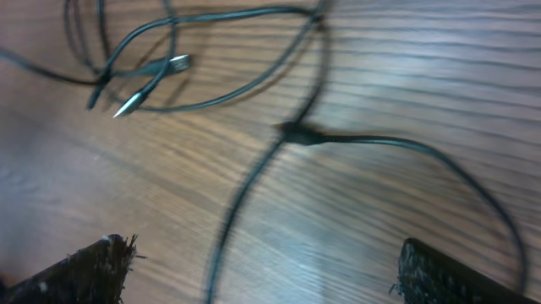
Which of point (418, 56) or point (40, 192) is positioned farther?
point (40, 192)

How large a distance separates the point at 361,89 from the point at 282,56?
0.065 m

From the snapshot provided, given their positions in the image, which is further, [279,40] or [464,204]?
[279,40]

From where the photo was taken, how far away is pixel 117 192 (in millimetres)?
304

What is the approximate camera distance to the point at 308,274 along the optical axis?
0.225 metres

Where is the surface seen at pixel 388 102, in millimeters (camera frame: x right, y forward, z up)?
(82, 185, 33)

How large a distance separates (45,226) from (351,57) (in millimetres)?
441

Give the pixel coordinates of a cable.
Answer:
(253, 182)

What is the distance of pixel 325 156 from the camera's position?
0.207 meters

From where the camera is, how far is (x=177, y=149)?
263 mm

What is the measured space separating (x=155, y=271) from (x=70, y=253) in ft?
0.493

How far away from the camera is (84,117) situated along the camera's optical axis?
312 millimetres

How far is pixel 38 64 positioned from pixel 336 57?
14.27 inches

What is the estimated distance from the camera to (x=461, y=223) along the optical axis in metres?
0.177

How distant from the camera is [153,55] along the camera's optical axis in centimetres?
26.1

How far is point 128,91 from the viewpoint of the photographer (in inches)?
11.00

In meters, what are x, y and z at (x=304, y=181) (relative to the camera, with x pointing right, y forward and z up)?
(0.029, 0.216, -0.025)

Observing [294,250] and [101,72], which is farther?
[101,72]
